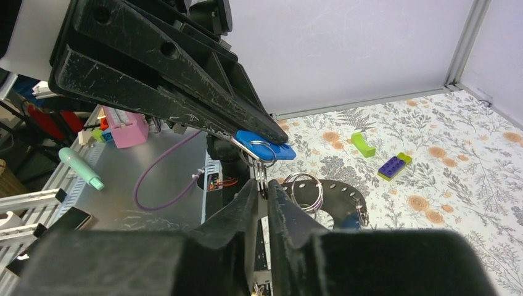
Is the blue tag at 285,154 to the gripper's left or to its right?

right

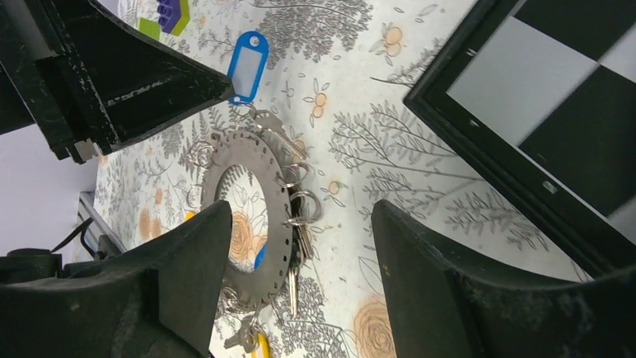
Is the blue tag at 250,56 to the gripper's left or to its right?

left

